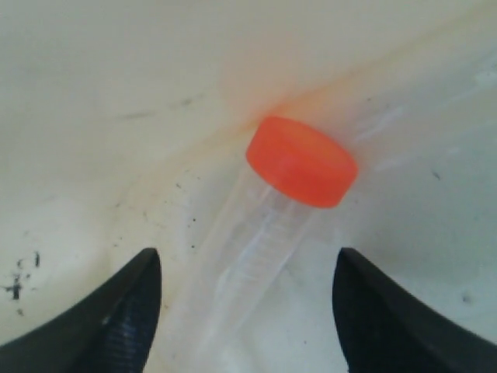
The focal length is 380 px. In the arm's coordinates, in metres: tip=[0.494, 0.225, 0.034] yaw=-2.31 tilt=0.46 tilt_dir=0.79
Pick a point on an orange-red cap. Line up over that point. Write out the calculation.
Orange-red cap: pixel (303, 161)
Spot straight below the gripper: (280, 230)
Gap right in the picture ≈ 0.013 m
Gap up in the picture ≈ 0.036 m
Picture right, in the arm's axes = (cos(yaw), sin(yaw)) = (cos(-2.31), sin(-2.31)) = (-0.674, -0.739)
Picture up, in the arm's axes = (-sin(yaw), cos(yaw)) = (0.739, -0.674)
Move = gap right × picture right + gap up × picture up = 0.013 × (-0.674, -0.739) + 0.036 × (0.739, -0.674) = (0.018, -0.034) m
New position = tip + move = (0.494, 0.225) + (0.018, -0.034) = (0.512, 0.191) m
Length of the move = √(0.018² + (-0.034)²) = 0.038 m
Lined up before moving (within 0.02 m)? 0.038 ≥ 0.02, so no
